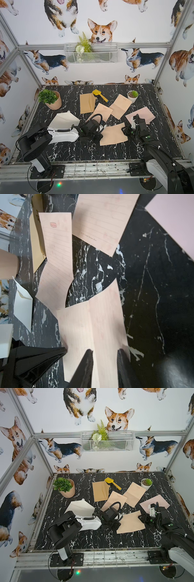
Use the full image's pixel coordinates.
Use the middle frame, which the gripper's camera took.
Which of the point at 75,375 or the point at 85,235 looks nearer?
the point at 75,375

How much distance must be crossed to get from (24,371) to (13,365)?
2.1 cm

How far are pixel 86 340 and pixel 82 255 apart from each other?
145 mm

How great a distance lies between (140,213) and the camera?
0.133 m

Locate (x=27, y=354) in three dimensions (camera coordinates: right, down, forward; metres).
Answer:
(-0.116, 0.100, 0.191)

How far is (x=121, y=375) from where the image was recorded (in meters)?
0.066

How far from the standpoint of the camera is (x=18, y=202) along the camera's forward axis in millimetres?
546

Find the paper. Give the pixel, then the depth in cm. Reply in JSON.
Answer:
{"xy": [102, 321], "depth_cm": 16.7}

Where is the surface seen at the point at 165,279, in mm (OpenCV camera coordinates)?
(73, -12, 110)

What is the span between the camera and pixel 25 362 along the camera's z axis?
0.182 metres

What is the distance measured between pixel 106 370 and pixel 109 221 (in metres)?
0.208

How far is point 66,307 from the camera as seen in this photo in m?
0.237

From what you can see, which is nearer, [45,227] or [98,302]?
[98,302]

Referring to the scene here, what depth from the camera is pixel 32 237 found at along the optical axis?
39.7cm

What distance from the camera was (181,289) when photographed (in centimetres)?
10.0

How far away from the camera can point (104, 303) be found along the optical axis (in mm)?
166

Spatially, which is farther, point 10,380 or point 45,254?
point 45,254

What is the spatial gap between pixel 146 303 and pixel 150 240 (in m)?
0.069
